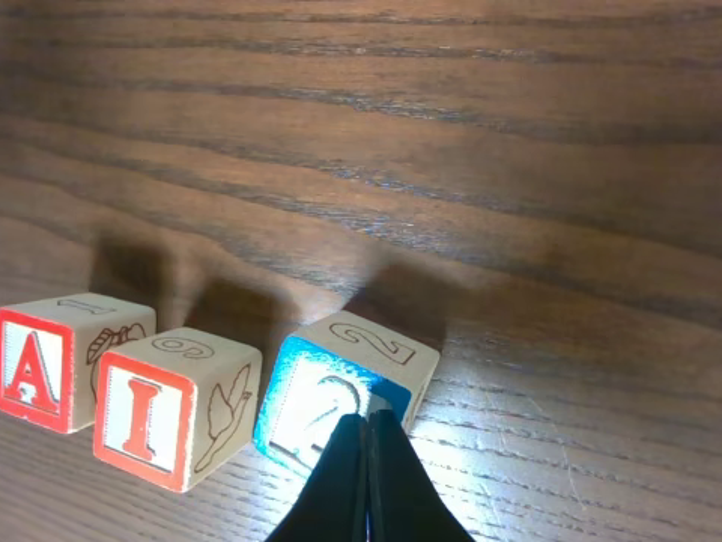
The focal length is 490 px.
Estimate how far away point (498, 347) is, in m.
0.12
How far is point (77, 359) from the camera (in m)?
0.13
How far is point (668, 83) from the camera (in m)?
0.10
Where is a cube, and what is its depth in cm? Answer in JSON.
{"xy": [56, 333], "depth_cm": 12.7}
